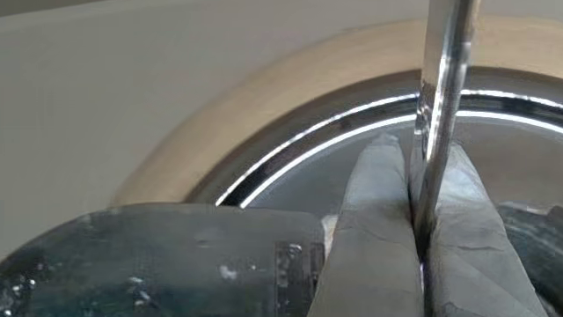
Out of pixel (309,161) and pixel (51,276), which is closer in?
[A] pixel (51,276)
[B] pixel (309,161)
=> [A]
Could you estimate how far pixel (20,207) is from the camera?
[A] 15.4 centimetres
[B] 9.2 centimetres
[C] 25.8 centimetres
[D] 43.2 centimetres
=> [C]
How far back from the lens is pixel (206,311)?
[A] 12.7 centimetres
[B] 18.7 centimetres
=> [B]
camera to pixel (250,3) distance pls
[A] 17.4 centimetres
[B] 27.9 centimetres
=> [B]
Along the viewing direction, how far away is pixel (238,223)?
[A] 41.7 centimetres
[B] 172.0 centimetres
[C] 20.6 centimetres
[D] 84.7 centimetres
=> [C]
